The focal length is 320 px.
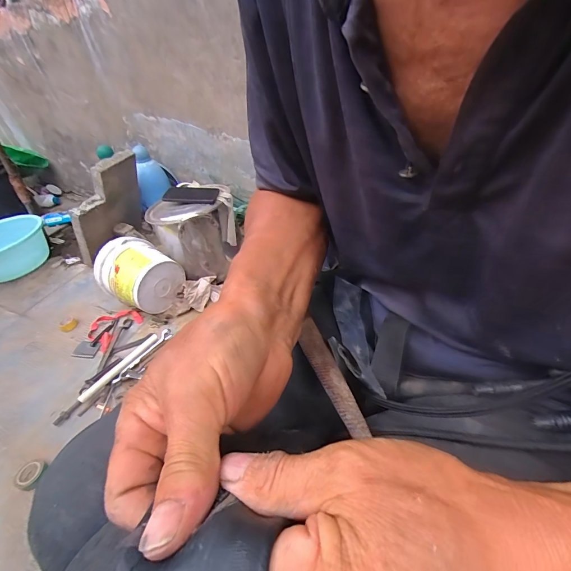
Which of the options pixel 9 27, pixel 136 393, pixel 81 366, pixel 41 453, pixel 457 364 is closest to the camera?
pixel 136 393

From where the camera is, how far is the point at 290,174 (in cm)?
30.2

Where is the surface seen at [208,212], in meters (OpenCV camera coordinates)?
(-0.229, -0.217, 0.953)

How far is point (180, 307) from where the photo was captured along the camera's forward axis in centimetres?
102.4

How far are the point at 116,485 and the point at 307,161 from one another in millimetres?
262

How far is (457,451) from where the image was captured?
18.7 centimetres

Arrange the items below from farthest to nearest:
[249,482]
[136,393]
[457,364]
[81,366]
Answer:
[81,366]
[457,364]
[136,393]
[249,482]

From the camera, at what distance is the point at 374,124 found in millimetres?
179

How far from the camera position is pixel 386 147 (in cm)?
18.2

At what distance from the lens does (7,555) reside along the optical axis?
559 mm

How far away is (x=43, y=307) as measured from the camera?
3.755 feet

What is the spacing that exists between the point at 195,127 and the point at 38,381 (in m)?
0.98

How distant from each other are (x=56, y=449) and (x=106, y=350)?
27.8cm

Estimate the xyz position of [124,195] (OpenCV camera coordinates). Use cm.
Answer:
(-66.0, -37.0, 131.7)

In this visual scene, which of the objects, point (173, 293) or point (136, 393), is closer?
point (136, 393)

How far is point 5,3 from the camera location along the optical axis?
113.2 cm

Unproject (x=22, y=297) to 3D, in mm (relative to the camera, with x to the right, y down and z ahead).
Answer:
(-990, 45, 1209)

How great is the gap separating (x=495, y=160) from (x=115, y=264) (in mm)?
1001

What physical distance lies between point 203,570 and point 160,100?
1386 millimetres

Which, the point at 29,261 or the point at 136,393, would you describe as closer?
the point at 136,393

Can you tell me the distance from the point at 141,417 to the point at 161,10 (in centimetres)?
122.2

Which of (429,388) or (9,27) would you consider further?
(9,27)

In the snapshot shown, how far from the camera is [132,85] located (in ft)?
3.81
